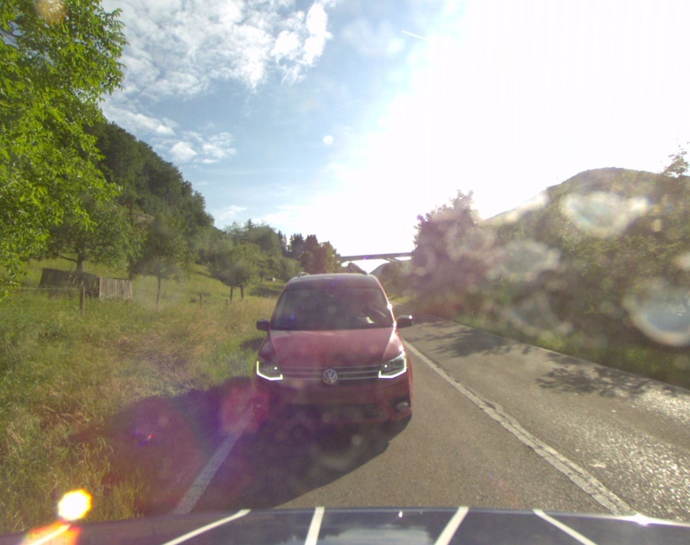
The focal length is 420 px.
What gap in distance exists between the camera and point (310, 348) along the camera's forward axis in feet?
15.5

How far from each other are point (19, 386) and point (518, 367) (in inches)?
331

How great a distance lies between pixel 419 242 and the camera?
32973mm

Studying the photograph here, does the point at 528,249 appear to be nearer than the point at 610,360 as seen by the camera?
No

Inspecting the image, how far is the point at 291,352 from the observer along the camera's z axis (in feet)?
15.0

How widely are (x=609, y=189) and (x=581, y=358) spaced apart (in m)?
12.4

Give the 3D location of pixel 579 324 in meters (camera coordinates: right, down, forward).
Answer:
(8.04, 1.84, 15.11)

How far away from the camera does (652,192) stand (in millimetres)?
17400

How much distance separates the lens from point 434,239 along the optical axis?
3172 centimetres

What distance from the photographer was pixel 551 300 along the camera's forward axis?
17870 millimetres

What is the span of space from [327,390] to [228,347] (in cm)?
675

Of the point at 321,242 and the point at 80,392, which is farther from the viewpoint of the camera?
the point at 321,242

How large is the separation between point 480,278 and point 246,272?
1673 cm

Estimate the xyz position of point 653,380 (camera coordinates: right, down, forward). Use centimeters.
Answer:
(494, 176, 707)

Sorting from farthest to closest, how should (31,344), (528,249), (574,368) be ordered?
1. (528,249)
2. (574,368)
3. (31,344)

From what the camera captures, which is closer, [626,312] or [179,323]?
[179,323]

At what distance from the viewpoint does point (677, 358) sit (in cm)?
916

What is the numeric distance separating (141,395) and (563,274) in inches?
581

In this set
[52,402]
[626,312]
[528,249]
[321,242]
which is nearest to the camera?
[52,402]

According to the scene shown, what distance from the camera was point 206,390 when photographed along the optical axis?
6.73 m

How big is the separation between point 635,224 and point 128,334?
1933 centimetres

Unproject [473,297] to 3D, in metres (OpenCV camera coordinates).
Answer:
(7.98, 1.64, 27.16)

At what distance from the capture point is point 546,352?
10416 millimetres
